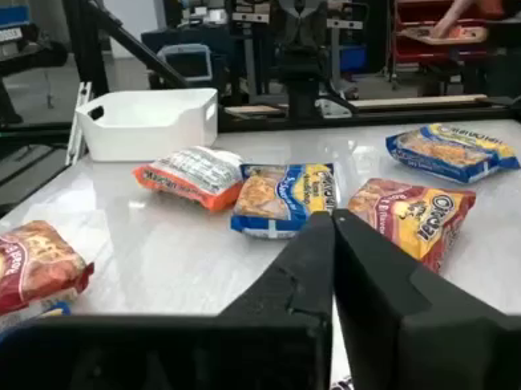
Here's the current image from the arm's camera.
Operator: Lateral offset, tool tip to the orange-red Maruchan packet at (x=197, y=173)? Use a full sentence.
Robot: To line the gripper up with the orange-red Maruchan packet at (x=197, y=173), it needs to move 11.3 cm left.
Operator: Along the approach vector, what's the offset from the TCP to the orange-red Maruchan packet at (x=197, y=173)? Use a full sentence.
Robot: Projected onto the approach axis, the distance from the fingertips to the orange-red Maruchan packet at (x=197, y=173) comes to 35.2 cm.
